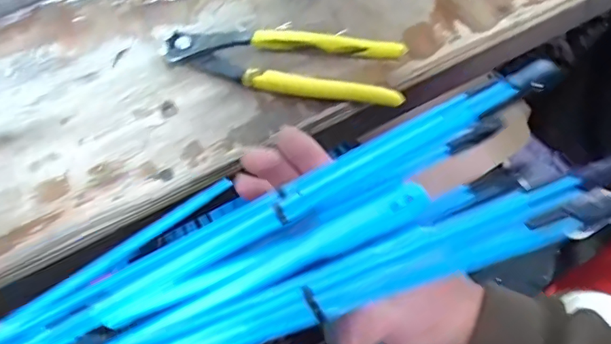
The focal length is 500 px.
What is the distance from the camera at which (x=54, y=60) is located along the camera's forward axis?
0.361 meters

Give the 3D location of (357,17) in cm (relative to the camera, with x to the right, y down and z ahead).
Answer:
(4.0, -11.8, 38.5)

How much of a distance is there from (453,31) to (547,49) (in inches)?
38.15

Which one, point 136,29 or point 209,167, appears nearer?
point 209,167

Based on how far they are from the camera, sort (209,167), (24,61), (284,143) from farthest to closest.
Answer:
(24,61) > (209,167) > (284,143)

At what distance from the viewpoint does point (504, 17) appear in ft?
1.258

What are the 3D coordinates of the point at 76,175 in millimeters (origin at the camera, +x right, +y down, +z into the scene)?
(-143, 2, 313)

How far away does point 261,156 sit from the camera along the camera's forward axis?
26.9cm

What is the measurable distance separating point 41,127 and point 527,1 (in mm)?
367

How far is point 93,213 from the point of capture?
11.92 inches

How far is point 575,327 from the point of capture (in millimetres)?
253

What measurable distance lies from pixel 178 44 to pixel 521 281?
3.339ft

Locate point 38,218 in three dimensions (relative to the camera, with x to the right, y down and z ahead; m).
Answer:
(-0.159, 0.028, 0.299)

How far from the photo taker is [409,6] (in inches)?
15.17

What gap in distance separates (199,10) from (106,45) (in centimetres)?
7.4

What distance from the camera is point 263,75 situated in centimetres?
33.4

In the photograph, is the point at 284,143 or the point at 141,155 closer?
the point at 284,143

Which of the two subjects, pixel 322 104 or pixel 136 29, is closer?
pixel 322 104

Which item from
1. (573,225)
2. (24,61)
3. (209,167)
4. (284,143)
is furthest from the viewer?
(24,61)

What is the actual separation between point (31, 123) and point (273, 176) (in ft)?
0.586

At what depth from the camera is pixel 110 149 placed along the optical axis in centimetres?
32.2

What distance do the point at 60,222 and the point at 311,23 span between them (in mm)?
224

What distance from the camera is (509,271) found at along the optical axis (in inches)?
44.55
